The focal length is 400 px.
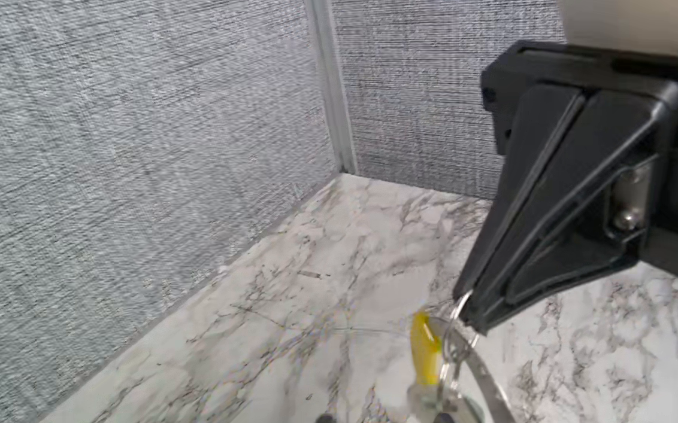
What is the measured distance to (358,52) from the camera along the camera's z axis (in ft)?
2.683

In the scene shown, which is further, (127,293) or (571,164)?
(127,293)

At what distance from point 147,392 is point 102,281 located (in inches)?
6.60

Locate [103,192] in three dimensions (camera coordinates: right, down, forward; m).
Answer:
(-0.316, -0.025, 0.584)

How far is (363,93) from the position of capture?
0.859 metres

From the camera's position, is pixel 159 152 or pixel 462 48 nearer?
pixel 159 152

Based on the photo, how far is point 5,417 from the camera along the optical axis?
0.533 m

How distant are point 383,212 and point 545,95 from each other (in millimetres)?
619

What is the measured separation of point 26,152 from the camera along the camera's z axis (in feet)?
1.678

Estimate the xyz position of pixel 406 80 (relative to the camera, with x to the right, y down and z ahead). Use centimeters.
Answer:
(13.9, -24.2, 78.1)

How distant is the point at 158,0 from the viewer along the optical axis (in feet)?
1.930

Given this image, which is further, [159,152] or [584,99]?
[159,152]

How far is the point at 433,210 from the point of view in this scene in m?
0.725

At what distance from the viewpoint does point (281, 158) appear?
828 millimetres

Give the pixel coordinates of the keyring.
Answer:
(496, 411)

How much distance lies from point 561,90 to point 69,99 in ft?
1.901

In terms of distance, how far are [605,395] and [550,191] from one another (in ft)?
1.289

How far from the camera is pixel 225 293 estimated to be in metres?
0.647
